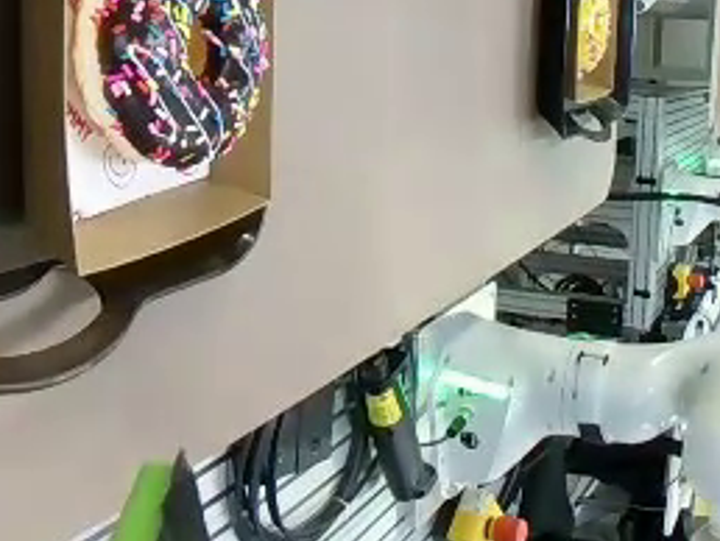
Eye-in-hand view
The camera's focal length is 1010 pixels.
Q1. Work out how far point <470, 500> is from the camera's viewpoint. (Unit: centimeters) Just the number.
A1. 121.6

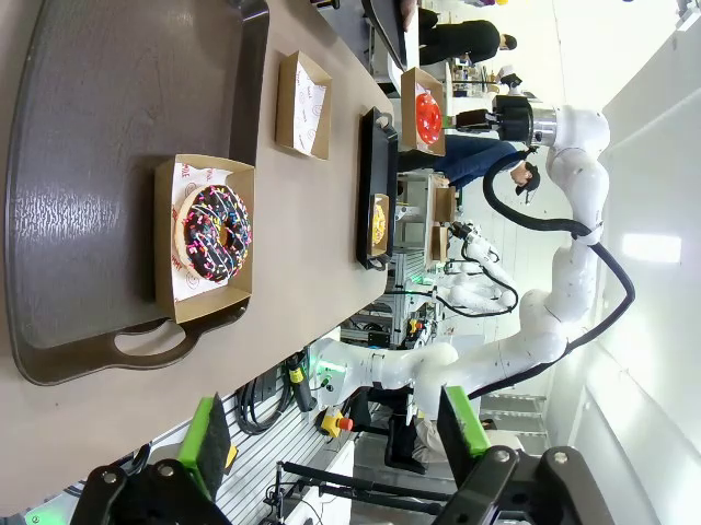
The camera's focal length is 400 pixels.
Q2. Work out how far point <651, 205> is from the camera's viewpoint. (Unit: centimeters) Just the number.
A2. 225.9

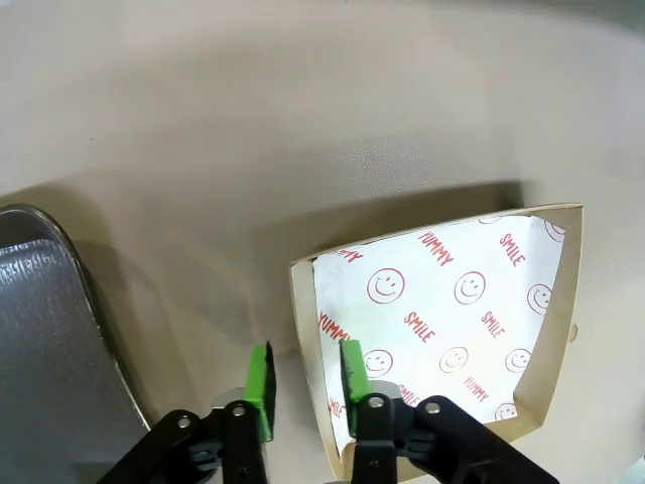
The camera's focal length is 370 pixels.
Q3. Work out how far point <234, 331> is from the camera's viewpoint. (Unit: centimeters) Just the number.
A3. 16.1

